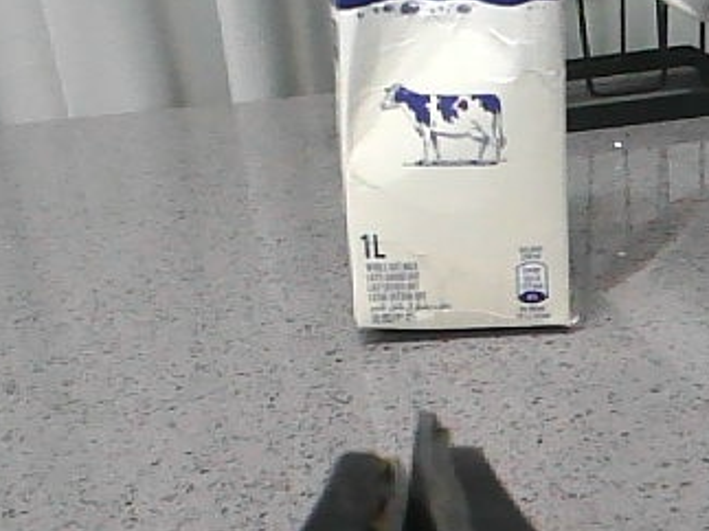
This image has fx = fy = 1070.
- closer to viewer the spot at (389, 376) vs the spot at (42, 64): The spot at (389, 376).
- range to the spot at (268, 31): 759 millimeters.
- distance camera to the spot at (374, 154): 348 millimeters.
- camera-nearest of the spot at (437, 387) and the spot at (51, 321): The spot at (437, 387).
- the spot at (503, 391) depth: 330 millimeters.
